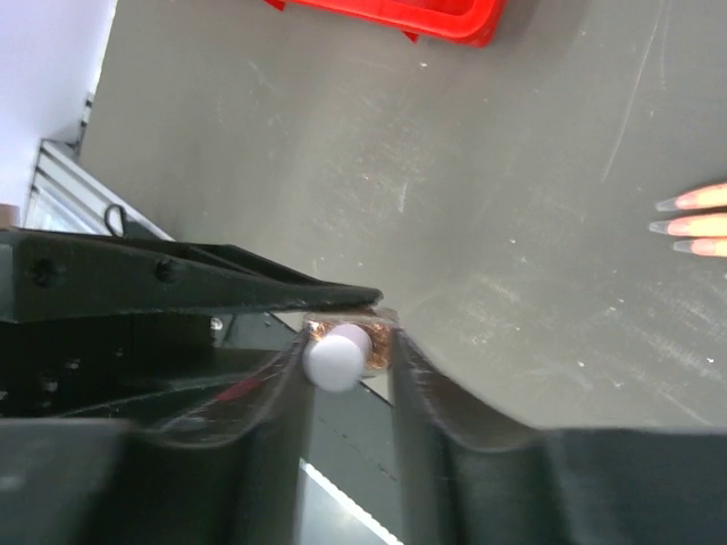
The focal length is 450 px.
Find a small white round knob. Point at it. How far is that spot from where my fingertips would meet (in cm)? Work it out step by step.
Where the fingertips would meet: pixel (352, 336), depth ≈ 14.9 cm
Small white round knob: pixel (334, 362), depth ≈ 11.8 cm
Forward = object depth − fingertip depth = 11.8 − 14.9 = -3.1 cm
Right of the fingertips ≈ -0.4 cm
Down from the fingertips ≈ 0.3 cm
Distance = √(forward² + right² + down²) = √((-3.1)² + (-0.4)² + 0.3²) = 3.1 cm
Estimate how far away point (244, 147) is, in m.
0.473
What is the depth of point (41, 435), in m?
0.034
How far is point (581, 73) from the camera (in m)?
0.331
